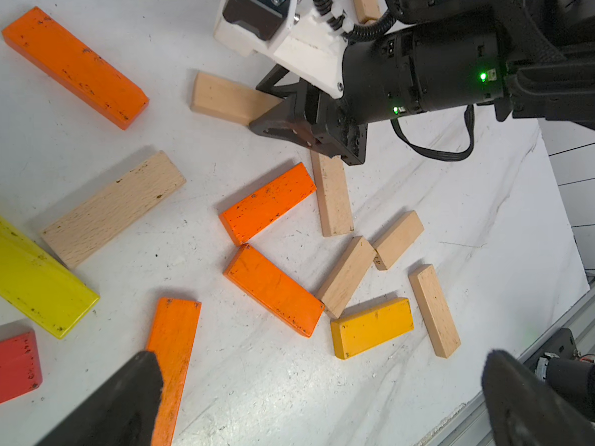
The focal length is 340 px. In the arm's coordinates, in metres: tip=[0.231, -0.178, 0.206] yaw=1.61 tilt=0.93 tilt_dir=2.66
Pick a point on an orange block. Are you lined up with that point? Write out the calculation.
Orange block: pixel (175, 341)
Spot straight below the gripper: (172, 319)
Offset right in the image ≈ 0.003 m
Offset up in the image ≈ -0.013 m
Image right, in the arm's axes = (cos(yaw), sin(yaw)) = (cos(1.61), sin(1.61)) = (-0.039, 0.999)
Image up, in the arm's axes = (-sin(yaw), cos(yaw)) = (-0.999, -0.039)
Move = offset right × image right + offset up × image up = 0.003 × (-0.039, 0.999) + (-0.013) × (-0.999, -0.039) = (0.013, 0.004) m
New position = tip + move = (0.231, -0.178) + (0.013, 0.004) = (0.244, -0.174) m
Distance to move = √(0.013² + 0.004²) = 0.014 m
Lined up (within 0.02 m)? 0.014 < 0.02, so yes
